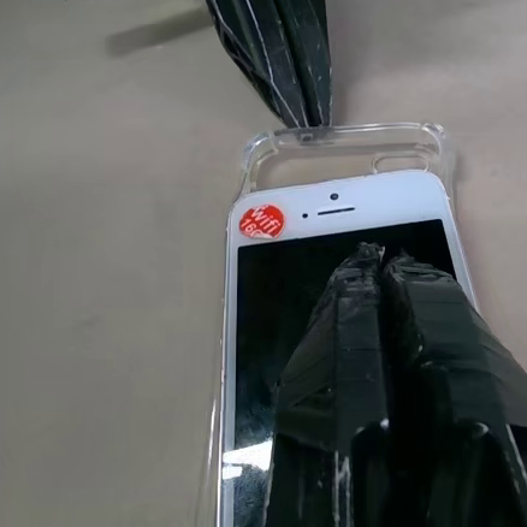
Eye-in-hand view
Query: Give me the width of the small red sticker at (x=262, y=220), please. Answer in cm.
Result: approx. 1.2 centimetres
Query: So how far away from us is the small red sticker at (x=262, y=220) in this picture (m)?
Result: approx. 0.124 metres
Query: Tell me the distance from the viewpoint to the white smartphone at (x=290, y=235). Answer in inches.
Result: approx. 4.8 inches
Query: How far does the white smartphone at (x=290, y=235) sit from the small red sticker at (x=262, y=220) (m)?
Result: approx. 0.009 metres
